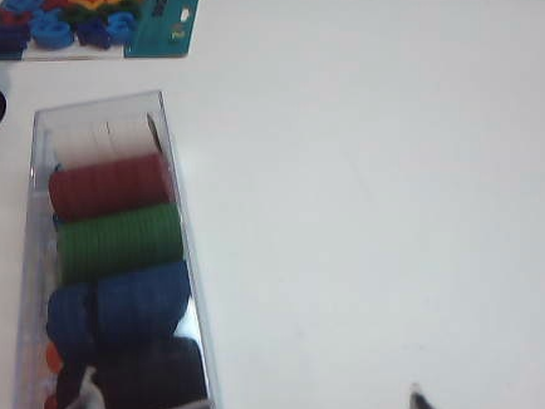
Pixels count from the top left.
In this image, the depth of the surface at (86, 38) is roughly 467 millimeters.
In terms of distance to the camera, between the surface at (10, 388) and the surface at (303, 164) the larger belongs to the surface at (303, 164).
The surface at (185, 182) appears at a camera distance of 361 millimeters.
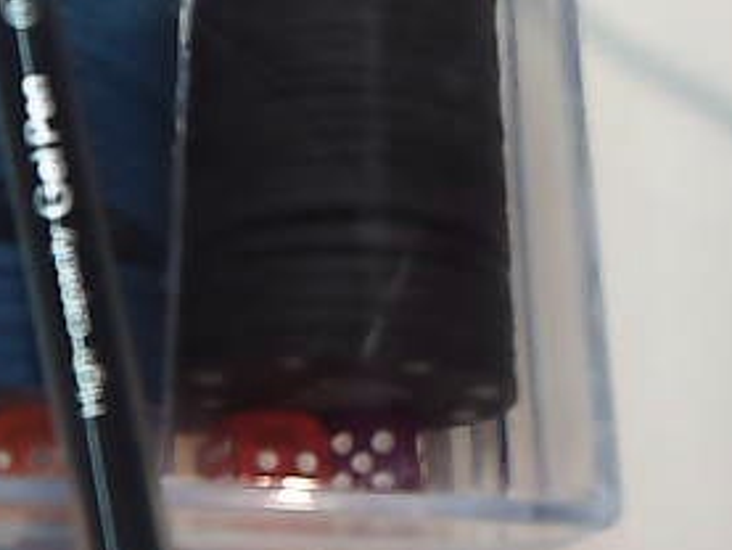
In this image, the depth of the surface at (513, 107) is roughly 141 millimeters.
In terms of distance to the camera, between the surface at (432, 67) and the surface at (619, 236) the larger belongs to the surface at (619, 236).
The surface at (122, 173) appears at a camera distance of 124 millimeters.
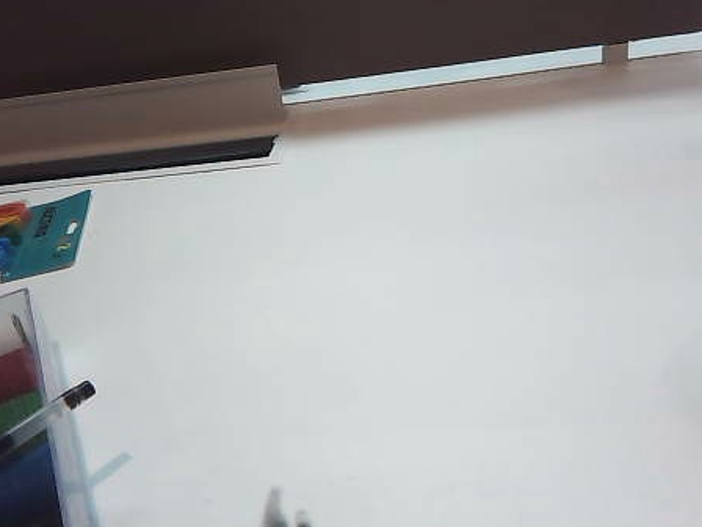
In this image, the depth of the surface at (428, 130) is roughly 611 millimeters.
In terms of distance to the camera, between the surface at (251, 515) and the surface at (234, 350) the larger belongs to the surface at (234, 350).
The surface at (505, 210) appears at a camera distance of 468 millimeters.
